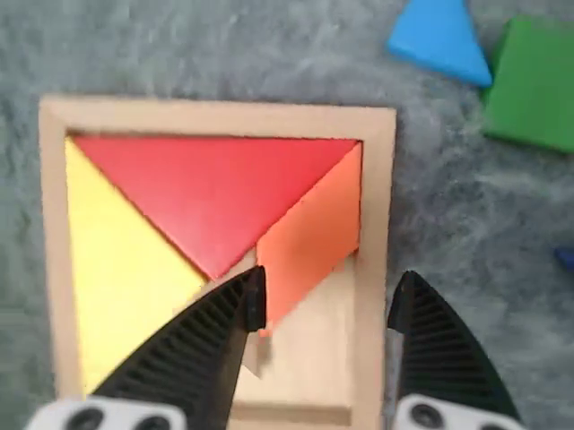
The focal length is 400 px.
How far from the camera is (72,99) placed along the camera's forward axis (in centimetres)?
13.8

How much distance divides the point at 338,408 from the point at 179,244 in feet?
0.279

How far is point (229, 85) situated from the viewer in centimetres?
14.0

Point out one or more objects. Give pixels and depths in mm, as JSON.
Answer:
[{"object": "blue triangle", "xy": [439, 35], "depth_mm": 125}]

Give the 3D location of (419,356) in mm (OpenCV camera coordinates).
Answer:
(27, 31, 90)

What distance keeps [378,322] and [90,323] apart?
10.5 cm

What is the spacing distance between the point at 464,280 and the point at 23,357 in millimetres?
173

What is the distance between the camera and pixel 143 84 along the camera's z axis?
0.464 feet

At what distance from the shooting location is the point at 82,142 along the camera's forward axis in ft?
0.456

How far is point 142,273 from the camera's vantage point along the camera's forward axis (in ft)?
0.474

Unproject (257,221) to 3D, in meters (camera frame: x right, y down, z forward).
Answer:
(-0.013, 0.002, 0.138)

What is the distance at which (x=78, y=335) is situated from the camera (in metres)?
0.151

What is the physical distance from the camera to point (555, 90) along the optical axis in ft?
0.410

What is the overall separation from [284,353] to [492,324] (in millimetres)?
76

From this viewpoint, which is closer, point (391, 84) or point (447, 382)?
point (447, 382)

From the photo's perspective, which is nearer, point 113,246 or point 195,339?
point 195,339

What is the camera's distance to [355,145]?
0.134m

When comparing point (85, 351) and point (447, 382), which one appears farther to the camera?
point (85, 351)
